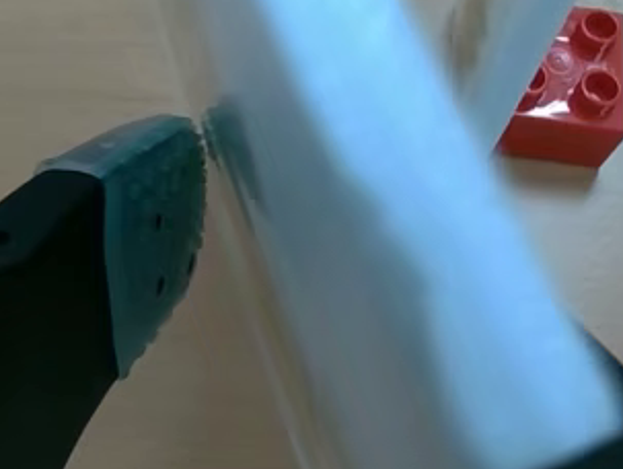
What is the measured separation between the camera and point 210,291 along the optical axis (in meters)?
0.190

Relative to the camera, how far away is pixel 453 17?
20.9 centimetres

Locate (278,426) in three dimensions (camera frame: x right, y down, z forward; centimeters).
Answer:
(-0.7, 4.1, 18.1)

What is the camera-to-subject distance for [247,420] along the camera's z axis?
18.1cm

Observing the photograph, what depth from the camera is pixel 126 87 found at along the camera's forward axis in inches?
8.20

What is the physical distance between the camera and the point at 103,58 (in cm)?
21.1

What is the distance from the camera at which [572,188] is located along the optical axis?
0.197 m

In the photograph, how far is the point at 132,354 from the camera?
12.1cm

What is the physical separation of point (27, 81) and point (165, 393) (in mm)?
90

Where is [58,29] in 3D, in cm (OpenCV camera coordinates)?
(-6.9, -5.5, 21.4)

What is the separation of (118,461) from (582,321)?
0.107 metres

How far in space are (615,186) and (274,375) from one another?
9.4 centimetres

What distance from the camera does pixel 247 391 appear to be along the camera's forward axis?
18.3 cm

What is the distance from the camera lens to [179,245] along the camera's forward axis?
5.01 inches

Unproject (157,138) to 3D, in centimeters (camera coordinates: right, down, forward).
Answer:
(-2.2, -1.4, 11.6)
